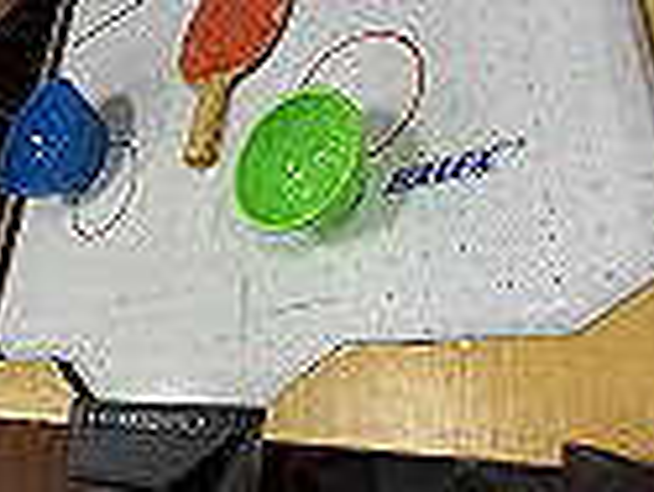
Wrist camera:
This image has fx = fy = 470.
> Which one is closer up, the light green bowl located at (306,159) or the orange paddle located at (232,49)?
the light green bowl
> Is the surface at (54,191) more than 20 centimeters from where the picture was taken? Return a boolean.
true
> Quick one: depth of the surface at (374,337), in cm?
31.4 centimeters
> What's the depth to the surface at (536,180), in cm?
28.4 centimeters
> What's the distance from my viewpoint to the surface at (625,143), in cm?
26.2 centimeters
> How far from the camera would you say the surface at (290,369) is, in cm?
34.6 centimeters
